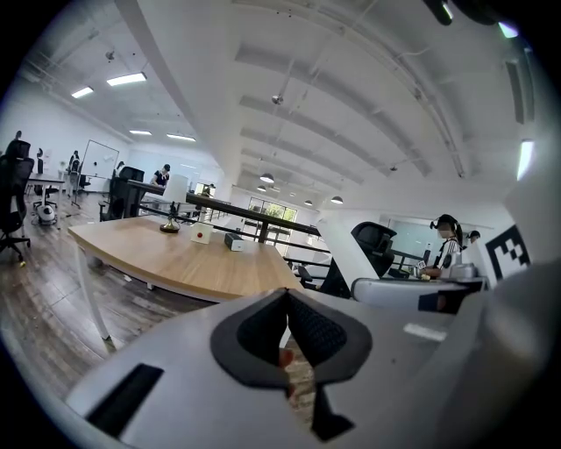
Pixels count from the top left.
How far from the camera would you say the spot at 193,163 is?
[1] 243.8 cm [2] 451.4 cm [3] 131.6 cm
[2] 451.4 cm
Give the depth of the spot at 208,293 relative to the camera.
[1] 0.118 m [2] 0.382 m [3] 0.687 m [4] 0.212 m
[2] 0.382 m
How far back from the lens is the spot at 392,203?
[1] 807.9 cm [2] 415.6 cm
[2] 415.6 cm
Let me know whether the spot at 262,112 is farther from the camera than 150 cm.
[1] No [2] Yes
[2] Yes
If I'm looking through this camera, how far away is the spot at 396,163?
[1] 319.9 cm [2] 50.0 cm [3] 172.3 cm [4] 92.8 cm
[1] 319.9 cm
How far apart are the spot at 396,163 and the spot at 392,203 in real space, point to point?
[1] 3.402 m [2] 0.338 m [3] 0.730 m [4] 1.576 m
[4] 1.576 m
